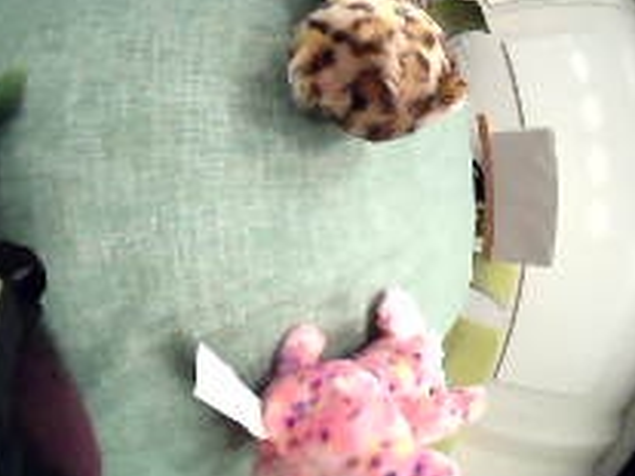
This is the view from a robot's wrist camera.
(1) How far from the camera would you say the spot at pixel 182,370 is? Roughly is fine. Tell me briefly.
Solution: About 0.07 m from the camera.
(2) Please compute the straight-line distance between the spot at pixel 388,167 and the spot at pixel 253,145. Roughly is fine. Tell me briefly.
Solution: Looks like 0.10 m.
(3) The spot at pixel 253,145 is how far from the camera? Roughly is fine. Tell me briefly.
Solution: Estimated at 0.08 m.
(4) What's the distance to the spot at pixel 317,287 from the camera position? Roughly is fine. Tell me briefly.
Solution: Looks like 0.11 m.
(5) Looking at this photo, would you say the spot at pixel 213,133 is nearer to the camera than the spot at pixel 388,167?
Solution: Yes.
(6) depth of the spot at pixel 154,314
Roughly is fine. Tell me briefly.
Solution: The spot at pixel 154,314 sits about 0.06 m away.
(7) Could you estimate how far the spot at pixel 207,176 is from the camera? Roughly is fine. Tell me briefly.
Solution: The spot at pixel 207,176 sits about 0.07 m away.
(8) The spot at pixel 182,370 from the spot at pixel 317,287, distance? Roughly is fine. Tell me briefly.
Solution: About 0.07 m apart.
